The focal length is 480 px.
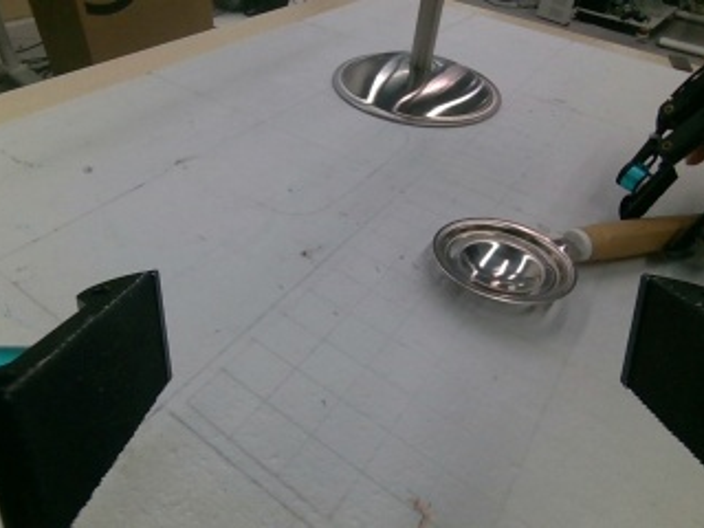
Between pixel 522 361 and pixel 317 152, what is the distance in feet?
0.648

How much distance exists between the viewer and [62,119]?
33.4cm

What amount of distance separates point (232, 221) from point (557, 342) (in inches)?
7.14

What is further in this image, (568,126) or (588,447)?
(568,126)

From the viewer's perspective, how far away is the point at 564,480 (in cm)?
17.7

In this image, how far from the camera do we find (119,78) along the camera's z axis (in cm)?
39.3

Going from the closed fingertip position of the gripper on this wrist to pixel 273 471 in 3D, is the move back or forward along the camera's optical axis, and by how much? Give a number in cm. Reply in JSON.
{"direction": "forward", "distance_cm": 5.6}

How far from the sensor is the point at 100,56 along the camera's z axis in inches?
56.89

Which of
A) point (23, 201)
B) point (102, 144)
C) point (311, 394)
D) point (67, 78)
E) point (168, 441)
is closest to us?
point (168, 441)

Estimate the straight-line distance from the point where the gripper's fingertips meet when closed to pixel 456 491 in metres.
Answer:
0.098

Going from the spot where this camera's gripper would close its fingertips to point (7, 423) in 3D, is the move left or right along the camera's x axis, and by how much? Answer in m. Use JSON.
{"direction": "left", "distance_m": 0.049}

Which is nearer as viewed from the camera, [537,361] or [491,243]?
[537,361]

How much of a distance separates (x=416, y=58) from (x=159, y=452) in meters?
0.364

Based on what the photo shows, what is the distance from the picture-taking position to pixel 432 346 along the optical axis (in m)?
0.217

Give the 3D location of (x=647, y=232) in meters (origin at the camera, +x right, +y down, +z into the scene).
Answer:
(0.169, -0.018, 0.273)

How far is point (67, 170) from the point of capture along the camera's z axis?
29.1 cm

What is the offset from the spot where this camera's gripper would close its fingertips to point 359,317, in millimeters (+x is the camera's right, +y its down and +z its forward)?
(-6, 19, 113)

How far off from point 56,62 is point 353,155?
1.678 metres

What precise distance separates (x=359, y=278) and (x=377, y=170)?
0.107m

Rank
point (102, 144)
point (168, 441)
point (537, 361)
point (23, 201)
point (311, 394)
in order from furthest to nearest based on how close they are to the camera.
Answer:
point (102, 144) > point (23, 201) > point (537, 361) > point (311, 394) > point (168, 441)

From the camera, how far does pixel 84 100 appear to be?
357 millimetres

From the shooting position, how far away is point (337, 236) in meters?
0.268

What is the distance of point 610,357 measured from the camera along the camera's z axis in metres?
0.223

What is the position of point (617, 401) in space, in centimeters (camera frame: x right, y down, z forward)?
(11.4, 5.9, 20.5)

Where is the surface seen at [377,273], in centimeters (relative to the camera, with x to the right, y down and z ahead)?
(1.3, 0.5, 24.9)

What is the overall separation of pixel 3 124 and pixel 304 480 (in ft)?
1.064

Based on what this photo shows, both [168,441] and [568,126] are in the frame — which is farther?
[568,126]
